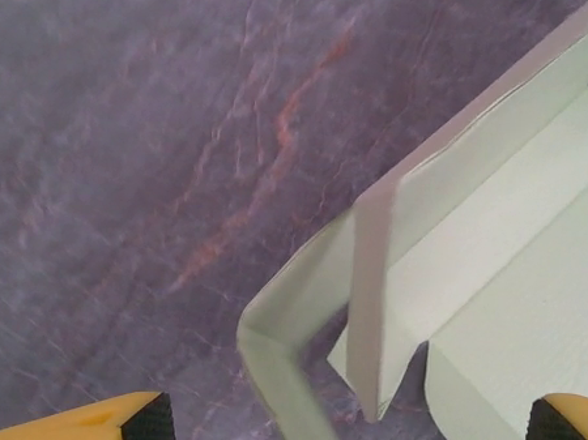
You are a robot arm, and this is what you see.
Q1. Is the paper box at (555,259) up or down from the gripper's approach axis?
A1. Move the gripper down.

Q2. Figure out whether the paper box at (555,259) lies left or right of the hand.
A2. I'd say right.

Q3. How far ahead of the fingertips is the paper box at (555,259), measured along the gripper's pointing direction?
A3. Close to 14.8cm.

